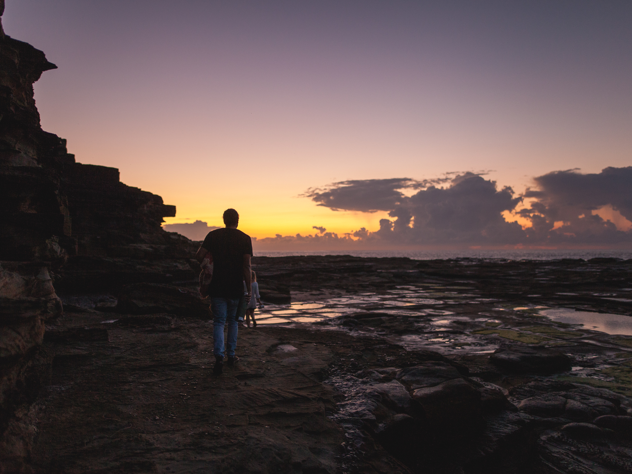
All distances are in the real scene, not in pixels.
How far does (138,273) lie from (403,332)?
11.4 m

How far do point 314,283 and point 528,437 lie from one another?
2180 centimetres

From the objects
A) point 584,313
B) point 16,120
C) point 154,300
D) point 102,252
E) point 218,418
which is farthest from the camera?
point 102,252

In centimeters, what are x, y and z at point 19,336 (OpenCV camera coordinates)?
(-229, 77, 280)

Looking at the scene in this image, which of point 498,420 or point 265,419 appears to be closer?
point 265,419

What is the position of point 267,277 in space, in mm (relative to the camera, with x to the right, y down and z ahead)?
(-3859, 3243, 28878)

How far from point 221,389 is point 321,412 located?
124 centimetres

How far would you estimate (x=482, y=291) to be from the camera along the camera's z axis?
19.8 m

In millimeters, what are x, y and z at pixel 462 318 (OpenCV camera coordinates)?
(4715, 2644, 11709)

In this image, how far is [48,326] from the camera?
236 inches

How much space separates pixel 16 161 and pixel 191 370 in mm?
3404

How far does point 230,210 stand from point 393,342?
5.21m

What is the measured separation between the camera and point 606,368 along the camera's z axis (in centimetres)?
657

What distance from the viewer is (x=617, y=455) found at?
12.6ft

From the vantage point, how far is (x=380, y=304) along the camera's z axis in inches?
608

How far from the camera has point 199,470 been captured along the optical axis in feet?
9.02

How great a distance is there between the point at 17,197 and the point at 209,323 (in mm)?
5332

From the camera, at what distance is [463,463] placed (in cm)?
374

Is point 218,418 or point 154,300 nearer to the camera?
point 218,418

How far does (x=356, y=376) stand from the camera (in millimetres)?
5470

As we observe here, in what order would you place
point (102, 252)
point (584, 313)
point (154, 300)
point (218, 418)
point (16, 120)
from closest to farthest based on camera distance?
point (218, 418) < point (16, 120) < point (154, 300) < point (584, 313) < point (102, 252)

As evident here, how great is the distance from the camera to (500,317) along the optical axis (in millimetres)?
12010

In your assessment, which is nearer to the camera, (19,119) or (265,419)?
(265,419)
